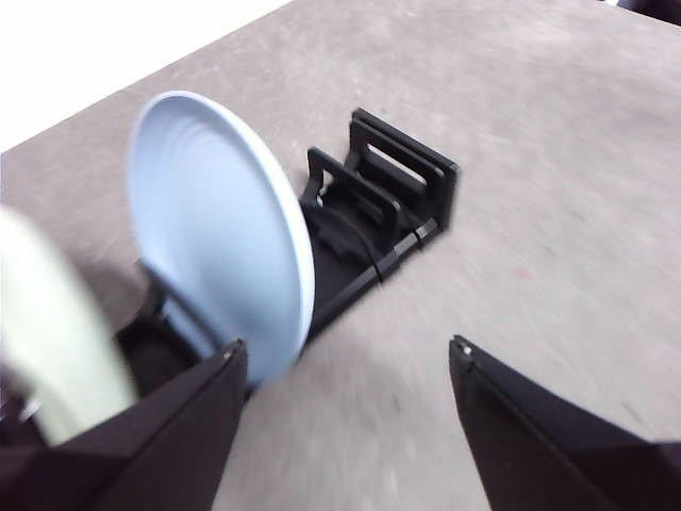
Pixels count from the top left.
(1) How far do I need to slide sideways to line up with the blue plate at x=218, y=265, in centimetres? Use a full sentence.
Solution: Taken left-right from the claw, the blue plate at x=218, y=265 is located 9.2 cm left.
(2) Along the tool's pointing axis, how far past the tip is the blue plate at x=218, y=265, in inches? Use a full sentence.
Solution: The blue plate at x=218, y=265 lies ahead of the gripper tips, along the gripper axis, by 8.1 in.
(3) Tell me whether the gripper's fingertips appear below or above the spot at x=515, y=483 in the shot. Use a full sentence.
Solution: In the shot, the gripper's fingertips are above the spot at x=515, y=483.
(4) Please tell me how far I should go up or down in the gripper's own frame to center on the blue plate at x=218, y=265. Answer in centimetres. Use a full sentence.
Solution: The up/down offset of the blue plate at x=218, y=265 from the tool axis, in gripper coordinates, is 5.5 cm down.
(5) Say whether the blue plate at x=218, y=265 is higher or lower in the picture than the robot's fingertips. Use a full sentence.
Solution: The blue plate at x=218, y=265 is higher in the picture.
